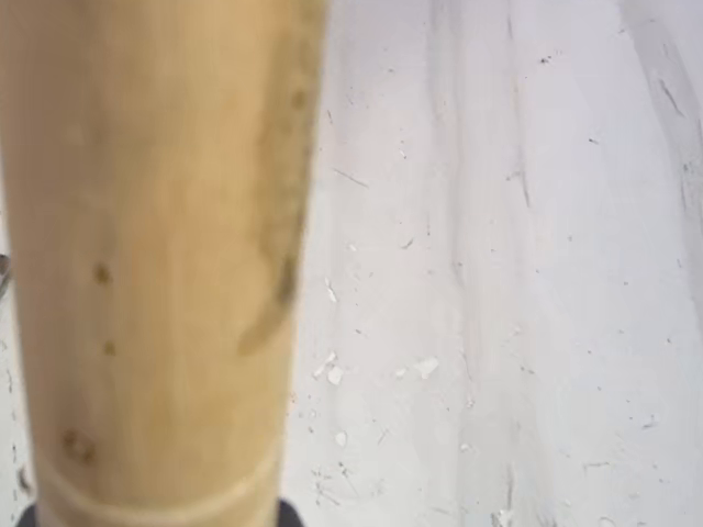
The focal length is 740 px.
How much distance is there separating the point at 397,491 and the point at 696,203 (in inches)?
8.70

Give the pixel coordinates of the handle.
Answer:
(146, 48)

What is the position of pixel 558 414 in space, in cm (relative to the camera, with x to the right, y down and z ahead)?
(6.7, 4.6, 29.7)

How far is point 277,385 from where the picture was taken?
0.215 ft

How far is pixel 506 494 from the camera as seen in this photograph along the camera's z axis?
0.893 feet

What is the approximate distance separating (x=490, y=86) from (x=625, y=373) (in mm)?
123

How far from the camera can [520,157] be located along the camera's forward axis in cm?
34.6

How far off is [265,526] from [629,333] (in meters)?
0.28

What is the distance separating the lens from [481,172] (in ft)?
1.08

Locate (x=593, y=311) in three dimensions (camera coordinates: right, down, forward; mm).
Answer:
(89, 14, 328)

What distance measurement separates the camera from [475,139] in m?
0.34

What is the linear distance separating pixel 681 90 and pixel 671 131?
0.04 m

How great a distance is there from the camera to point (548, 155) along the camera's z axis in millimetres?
356

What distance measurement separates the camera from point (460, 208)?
315 millimetres

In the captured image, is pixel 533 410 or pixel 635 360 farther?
pixel 635 360

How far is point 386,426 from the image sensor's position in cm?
25.8

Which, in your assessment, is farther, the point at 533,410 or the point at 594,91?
the point at 594,91
